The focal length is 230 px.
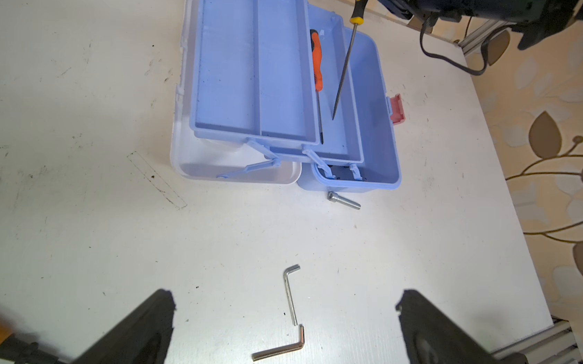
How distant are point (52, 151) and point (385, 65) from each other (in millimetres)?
600

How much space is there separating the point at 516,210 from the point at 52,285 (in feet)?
3.05

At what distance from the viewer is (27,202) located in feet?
0.78

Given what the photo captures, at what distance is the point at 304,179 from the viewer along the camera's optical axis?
13.18 inches

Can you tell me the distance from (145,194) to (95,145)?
3.11 inches

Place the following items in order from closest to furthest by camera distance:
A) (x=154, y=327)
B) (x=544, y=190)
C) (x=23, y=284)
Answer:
(x=154, y=327) → (x=23, y=284) → (x=544, y=190)

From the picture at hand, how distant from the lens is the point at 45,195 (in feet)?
0.80

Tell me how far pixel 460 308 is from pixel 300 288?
321 millimetres

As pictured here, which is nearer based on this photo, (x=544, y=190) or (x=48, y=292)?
(x=48, y=292)

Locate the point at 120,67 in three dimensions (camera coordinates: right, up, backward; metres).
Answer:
(-0.231, 0.145, -0.303)

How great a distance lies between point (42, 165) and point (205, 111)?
0.20m

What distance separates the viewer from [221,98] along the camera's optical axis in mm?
227

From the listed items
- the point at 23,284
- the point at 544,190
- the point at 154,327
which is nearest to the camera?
the point at 154,327

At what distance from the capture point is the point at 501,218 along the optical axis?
21.72 inches

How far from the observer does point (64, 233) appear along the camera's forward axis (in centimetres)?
24.3

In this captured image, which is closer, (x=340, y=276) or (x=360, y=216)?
(x=340, y=276)

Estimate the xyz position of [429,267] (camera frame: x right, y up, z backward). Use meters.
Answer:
(0.248, -0.143, -0.428)

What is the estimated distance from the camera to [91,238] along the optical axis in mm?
251

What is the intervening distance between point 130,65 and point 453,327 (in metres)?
0.41

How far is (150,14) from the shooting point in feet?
1.10

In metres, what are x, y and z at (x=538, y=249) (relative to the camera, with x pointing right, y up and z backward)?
(0.613, -0.156, -0.596)

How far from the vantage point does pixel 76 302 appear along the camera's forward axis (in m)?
0.23
